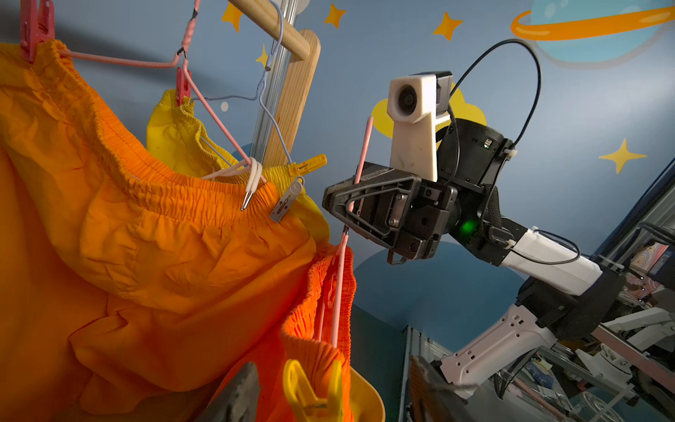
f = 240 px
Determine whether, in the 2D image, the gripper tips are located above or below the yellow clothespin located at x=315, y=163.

below

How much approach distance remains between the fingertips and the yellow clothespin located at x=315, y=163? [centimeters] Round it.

27 cm

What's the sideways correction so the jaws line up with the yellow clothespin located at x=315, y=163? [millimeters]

25 mm to the left

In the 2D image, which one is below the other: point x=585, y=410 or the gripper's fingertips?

point x=585, y=410

